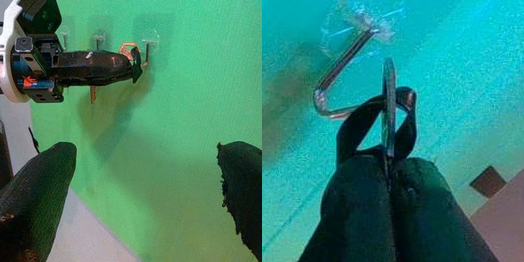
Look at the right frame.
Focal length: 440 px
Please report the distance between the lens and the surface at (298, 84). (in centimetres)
About 10.7 cm.
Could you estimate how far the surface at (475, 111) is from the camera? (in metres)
Somewhere near 0.204 m.
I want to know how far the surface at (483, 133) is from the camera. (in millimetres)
It's roughly 237 mm from the lens.
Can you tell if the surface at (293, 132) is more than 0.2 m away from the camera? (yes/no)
no
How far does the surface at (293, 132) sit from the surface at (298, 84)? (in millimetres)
I get 18 mm.
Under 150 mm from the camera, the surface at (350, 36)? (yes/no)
yes
